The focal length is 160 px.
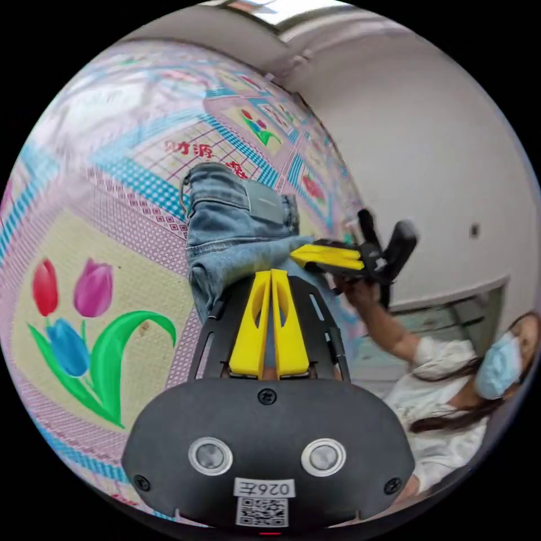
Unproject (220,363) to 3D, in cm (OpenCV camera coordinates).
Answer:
(-2.4, 3.9, 6.3)

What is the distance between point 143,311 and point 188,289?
48 millimetres

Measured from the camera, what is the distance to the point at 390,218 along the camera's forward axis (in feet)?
3.288

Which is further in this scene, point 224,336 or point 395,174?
point 395,174

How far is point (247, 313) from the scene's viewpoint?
88 mm

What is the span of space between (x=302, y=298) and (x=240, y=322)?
4.0 cm

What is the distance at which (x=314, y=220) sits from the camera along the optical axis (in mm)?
391

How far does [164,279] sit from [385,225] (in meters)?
1.414

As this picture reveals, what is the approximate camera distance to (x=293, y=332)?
0.078 metres

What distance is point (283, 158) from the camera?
1.149 feet

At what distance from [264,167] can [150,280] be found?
290mm

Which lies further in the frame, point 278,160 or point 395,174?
point 395,174

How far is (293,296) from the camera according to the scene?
0.099 metres

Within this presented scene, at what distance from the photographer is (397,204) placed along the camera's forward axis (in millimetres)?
934

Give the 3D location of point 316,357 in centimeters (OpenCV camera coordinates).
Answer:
(2.0, 3.7, 6.6)

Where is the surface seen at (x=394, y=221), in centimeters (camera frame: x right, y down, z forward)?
(95.6, -43.0, 99.0)

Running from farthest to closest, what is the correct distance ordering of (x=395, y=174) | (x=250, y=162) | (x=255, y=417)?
1. (x=395, y=174)
2. (x=250, y=162)
3. (x=255, y=417)

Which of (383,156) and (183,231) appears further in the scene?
(383,156)

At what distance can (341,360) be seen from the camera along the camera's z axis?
0.215 feet

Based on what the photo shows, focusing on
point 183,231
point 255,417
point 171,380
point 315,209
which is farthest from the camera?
point 315,209

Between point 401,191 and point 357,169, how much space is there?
40.0cm

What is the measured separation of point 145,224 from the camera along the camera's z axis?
0.384 feet

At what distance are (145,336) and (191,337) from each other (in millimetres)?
43
